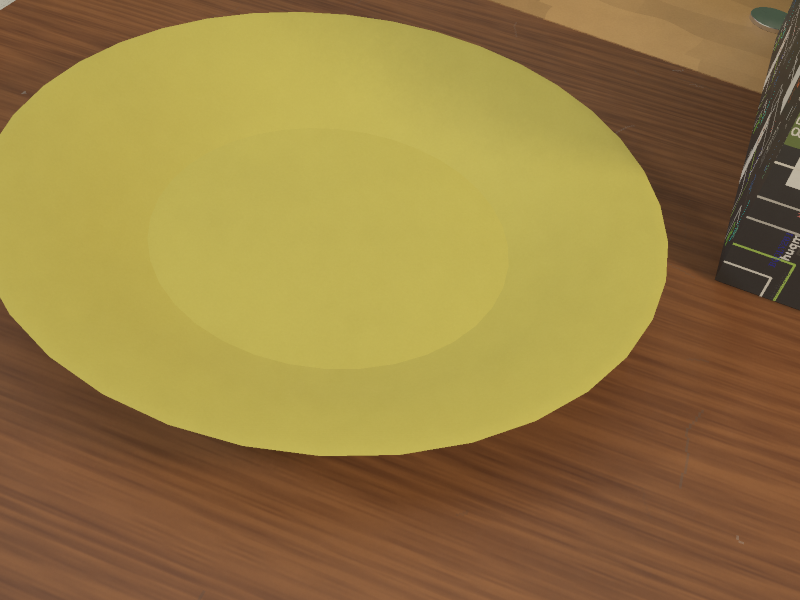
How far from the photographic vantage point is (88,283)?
0.679ft

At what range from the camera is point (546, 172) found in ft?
0.850

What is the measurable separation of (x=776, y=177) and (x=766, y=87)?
0.111 meters

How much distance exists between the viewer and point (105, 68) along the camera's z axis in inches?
10.02

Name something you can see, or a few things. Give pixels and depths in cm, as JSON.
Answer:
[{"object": "plate", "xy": [325, 234], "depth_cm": 24.2}]

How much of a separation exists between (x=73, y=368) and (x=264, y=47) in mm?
140

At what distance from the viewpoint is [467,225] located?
0.251 meters

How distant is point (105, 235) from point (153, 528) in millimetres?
80

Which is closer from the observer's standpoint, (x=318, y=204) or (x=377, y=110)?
(x=318, y=204)

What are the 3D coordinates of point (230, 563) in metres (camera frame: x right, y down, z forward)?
(-0.033, 0.052, 0.176)

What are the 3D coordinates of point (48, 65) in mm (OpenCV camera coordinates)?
(-113, -75, 289)

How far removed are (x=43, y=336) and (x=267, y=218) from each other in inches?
3.04

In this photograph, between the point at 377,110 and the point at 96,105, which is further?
the point at 377,110

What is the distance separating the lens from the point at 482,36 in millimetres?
336

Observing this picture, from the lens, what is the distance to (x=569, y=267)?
0.763 ft

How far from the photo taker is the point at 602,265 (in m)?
0.228

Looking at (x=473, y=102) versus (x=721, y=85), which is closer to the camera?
(x=473, y=102)

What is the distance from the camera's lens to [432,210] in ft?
0.834
